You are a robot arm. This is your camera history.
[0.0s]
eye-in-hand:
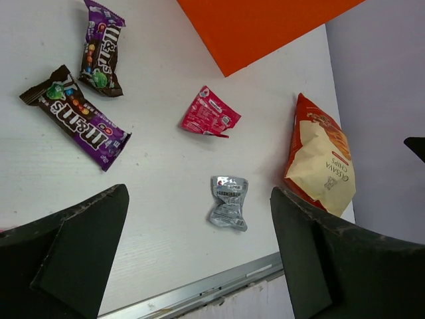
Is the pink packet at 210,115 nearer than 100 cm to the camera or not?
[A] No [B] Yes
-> B
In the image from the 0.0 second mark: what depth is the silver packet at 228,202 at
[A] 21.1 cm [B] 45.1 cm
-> B
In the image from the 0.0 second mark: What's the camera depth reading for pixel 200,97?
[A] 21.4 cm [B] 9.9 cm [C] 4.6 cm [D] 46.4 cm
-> D
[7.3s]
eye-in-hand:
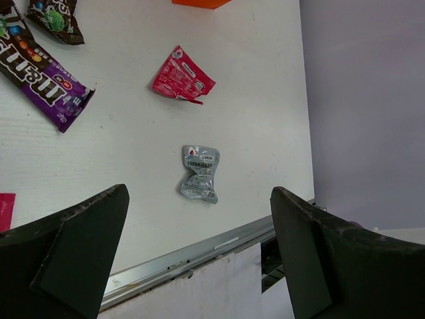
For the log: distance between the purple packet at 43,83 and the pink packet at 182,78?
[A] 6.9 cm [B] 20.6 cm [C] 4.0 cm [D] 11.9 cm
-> B
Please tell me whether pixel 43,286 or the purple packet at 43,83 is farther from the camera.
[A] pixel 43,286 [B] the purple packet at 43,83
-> B
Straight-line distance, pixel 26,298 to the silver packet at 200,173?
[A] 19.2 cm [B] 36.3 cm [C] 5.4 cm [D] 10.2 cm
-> B
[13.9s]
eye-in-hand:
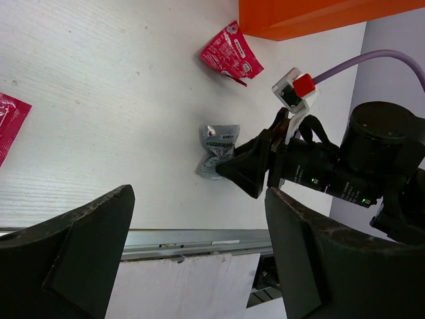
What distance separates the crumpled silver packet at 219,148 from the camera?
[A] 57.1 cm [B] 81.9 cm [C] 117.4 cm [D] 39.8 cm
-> D
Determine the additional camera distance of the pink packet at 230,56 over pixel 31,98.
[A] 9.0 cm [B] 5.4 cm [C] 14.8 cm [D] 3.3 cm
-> C
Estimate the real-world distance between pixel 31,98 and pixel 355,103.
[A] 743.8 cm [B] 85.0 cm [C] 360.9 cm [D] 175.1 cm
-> B
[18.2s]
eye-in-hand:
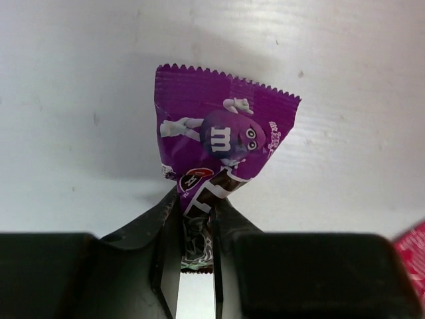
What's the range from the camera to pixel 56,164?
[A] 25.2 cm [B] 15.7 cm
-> B
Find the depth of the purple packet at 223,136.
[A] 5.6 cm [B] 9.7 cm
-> B
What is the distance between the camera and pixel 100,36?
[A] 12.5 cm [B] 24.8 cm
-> A
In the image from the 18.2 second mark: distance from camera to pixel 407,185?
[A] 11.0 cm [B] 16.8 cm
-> B
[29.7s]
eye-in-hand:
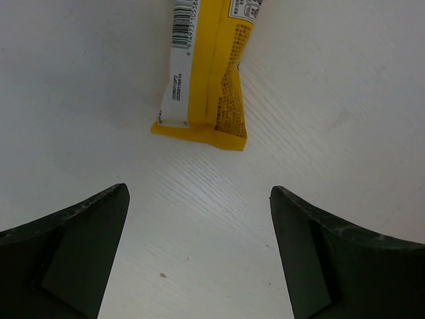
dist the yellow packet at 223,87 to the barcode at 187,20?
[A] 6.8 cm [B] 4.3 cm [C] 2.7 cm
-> B
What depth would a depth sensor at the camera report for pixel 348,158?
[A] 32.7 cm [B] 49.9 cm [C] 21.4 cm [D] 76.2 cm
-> C
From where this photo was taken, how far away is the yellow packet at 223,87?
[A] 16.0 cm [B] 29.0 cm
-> A
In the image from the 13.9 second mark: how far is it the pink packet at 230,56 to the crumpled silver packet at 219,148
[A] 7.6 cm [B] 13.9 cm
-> B
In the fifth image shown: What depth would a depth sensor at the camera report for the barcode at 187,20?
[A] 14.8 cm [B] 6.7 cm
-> A
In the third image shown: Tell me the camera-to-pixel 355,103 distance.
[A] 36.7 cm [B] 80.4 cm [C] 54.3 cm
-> B
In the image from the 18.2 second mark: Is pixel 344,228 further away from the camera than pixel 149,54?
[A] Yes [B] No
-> A
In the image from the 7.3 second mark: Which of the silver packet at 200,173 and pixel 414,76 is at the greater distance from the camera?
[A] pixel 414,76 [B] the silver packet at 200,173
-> A
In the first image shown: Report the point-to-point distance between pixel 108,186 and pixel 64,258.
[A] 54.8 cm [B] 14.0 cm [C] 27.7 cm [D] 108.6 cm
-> C
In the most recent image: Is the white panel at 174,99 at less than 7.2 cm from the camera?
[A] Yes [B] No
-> B
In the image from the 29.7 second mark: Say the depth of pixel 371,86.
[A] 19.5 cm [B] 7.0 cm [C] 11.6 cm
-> A
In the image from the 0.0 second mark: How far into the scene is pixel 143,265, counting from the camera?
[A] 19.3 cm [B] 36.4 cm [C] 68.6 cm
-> B
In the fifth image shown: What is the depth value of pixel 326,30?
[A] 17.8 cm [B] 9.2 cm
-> A
